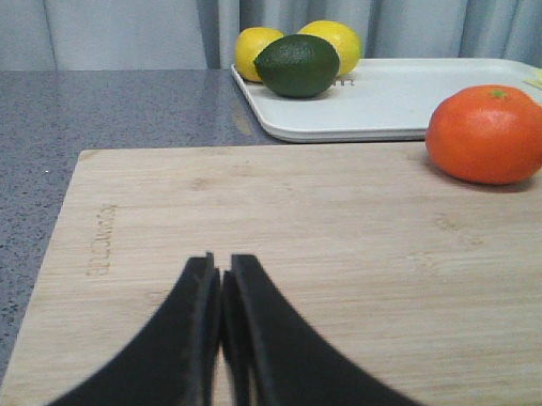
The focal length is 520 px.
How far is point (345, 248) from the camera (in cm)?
26.4
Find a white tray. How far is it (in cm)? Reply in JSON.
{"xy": [387, 99], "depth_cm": 55.0}
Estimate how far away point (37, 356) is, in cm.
19.1
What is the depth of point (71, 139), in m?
0.440
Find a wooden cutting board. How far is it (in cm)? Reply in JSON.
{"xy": [420, 270], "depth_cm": 24.8}
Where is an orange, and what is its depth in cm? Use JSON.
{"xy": [490, 137], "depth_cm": 31.3}
